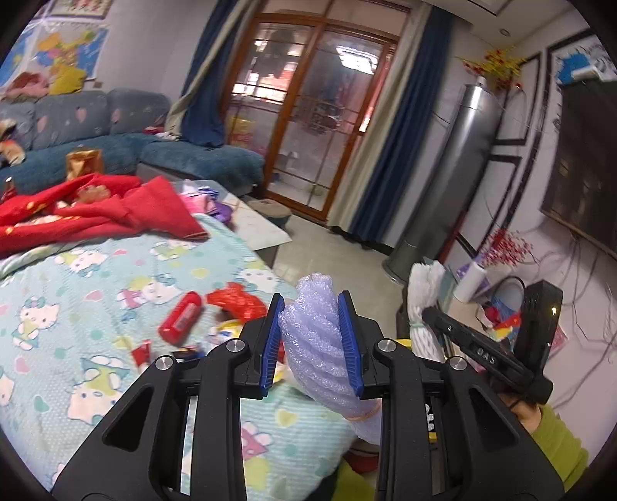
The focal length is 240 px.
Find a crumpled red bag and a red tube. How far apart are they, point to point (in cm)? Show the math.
Crumpled red bag: pixel (235, 305), depth ≈ 30.7 cm
Red tube: pixel (181, 323), depth ≈ 28.7 cm
Difference across the image ≈ 8.3 cm
Depth difference = 30.7 - 28.7 = 2.0 cm
Total distance = √(difference across the image² + depth difference²) = √(8.3² + 2.0²) = 8.5 cm
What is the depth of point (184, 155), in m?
1.56
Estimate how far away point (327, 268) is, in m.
1.73
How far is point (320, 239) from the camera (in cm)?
212.7
